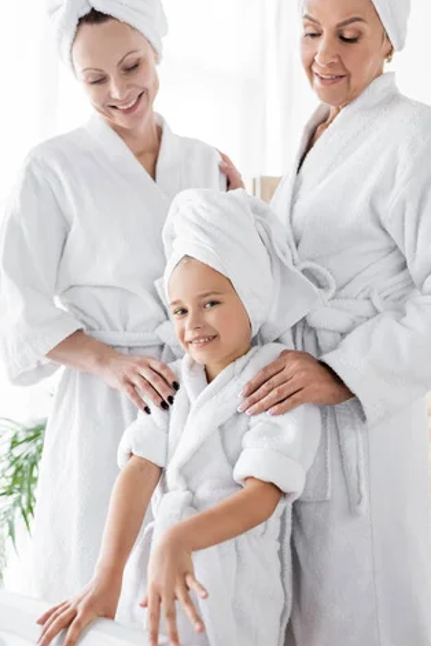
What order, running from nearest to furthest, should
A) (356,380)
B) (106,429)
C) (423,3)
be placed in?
(356,380)
(106,429)
(423,3)

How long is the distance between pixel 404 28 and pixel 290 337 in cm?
53

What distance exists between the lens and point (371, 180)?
1.50m

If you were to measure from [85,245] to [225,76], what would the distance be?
244 cm

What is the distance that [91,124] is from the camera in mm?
1859

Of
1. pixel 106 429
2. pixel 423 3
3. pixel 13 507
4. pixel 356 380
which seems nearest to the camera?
pixel 356 380

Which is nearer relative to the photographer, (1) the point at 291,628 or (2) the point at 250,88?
(1) the point at 291,628

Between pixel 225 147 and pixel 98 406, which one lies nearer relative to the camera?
pixel 98 406

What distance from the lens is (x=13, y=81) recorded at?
3.10 meters

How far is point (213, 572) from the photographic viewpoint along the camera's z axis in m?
1.33

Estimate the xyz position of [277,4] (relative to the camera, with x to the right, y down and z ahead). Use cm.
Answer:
(27, -137, 419)

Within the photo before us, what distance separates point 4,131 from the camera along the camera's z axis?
10.1 ft

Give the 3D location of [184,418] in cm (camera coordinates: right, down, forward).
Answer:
(-5, 14, 146)

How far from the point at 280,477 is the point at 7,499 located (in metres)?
1.87

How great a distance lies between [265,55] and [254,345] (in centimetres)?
292

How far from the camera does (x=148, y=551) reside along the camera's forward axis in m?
1.48

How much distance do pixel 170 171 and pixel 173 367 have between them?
1.53ft

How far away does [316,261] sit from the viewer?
154cm

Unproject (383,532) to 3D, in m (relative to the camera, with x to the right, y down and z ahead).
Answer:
(0.24, 0.30, 1.44)

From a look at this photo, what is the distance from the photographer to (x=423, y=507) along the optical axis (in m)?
1.48

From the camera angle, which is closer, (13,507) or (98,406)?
(98,406)

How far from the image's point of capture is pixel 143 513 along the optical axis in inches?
55.1

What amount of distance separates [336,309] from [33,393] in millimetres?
1803
